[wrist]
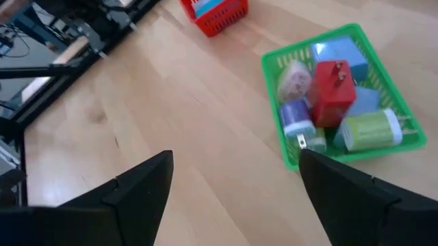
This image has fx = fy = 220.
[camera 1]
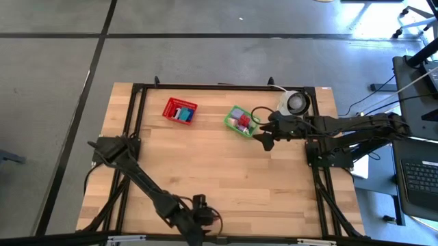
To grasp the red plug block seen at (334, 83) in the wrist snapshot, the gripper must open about 4.4 cm.
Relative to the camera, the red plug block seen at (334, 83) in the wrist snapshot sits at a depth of 19.6 cm.
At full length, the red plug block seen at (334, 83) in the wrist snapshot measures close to 6.8 cm.
